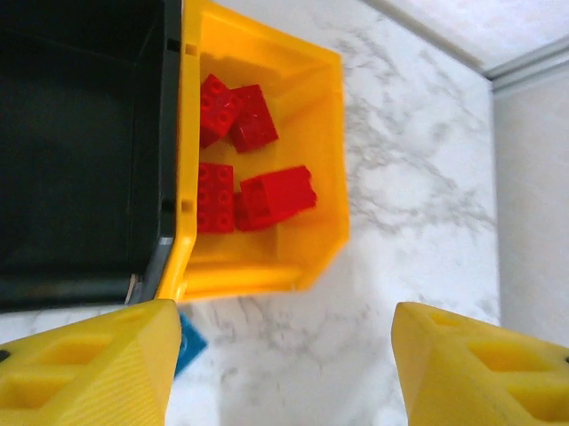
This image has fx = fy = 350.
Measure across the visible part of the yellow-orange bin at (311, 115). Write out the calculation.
Real size: about 18.3 cm
Edges: (250, 294), (275, 29)
Apparent size = sqrt((275 - 250)^2 + (294 - 29)^2) = 266 px
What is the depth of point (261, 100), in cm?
28.2
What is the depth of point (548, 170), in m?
0.51
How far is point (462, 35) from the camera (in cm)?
48.9
